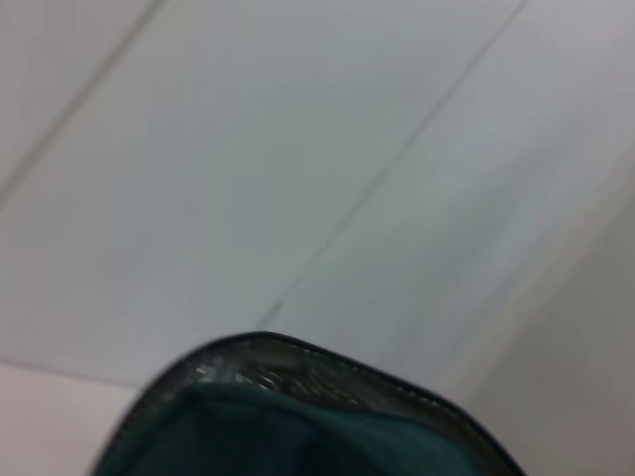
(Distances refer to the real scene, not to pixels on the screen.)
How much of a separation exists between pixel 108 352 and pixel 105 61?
28.4cm

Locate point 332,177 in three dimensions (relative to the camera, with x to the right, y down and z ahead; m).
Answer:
(0.016, -0.063, 0.695)

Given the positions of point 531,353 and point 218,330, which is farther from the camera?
point 531,353

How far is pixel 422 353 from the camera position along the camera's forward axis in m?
1.27

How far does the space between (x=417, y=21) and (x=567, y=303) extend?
4.111ft

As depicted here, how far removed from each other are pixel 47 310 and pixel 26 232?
8.4cm

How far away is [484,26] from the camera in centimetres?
72.7

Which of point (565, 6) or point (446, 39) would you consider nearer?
point (446, 39)

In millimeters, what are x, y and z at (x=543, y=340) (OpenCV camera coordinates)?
(569, 259, 1705)

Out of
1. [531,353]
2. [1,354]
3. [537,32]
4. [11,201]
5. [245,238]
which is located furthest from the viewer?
[531,353]

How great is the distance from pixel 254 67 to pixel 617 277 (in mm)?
1427

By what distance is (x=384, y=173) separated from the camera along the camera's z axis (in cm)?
76.4

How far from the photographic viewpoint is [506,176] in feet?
3.37

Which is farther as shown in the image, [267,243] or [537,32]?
[537,32]

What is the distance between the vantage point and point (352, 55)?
601 millimetres

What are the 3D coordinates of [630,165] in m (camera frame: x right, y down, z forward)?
(0.700, -0.163, 1.512)

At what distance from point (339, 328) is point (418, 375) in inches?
18.03

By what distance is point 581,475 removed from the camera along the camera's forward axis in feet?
5.25

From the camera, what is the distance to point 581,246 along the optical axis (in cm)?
166.0

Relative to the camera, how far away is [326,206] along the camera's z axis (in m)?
0.72

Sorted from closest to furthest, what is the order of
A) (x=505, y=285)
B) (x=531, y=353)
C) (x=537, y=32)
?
(x=537, y=32)
(x=505, y=285)
(x=531, y=353)

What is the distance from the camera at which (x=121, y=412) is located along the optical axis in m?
0.59

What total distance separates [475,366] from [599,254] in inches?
17.13
